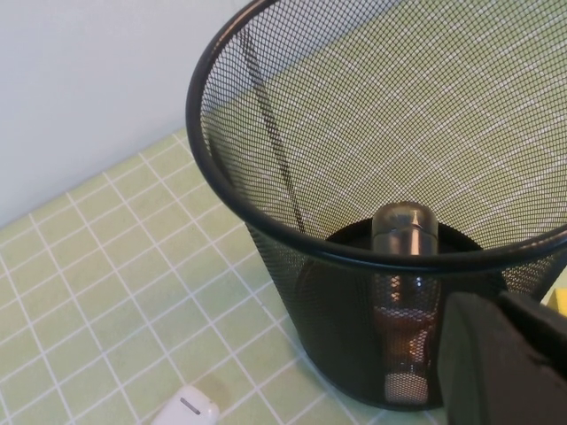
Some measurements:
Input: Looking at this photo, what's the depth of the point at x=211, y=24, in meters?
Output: About 0.623 meters.
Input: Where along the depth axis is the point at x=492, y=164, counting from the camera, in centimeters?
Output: About 53.9 centimeters.
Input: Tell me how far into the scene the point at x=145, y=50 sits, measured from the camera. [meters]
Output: About 0.597 meters.
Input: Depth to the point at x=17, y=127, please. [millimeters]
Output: About 573 millimeters.
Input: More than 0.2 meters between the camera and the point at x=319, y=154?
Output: Yes.
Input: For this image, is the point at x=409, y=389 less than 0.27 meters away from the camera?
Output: No.
